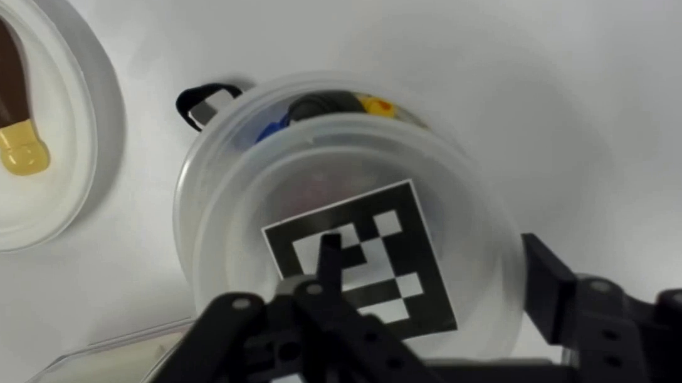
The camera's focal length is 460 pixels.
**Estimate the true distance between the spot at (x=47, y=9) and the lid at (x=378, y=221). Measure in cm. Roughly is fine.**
19

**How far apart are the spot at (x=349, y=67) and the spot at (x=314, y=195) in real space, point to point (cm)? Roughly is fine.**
8

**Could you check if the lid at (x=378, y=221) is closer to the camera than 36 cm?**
yep

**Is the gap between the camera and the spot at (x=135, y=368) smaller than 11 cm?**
nope

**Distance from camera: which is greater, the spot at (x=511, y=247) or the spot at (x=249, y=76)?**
spot at (x=249, y=76)

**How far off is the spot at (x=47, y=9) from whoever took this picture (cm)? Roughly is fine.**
23

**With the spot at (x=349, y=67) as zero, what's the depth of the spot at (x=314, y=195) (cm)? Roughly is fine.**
-5

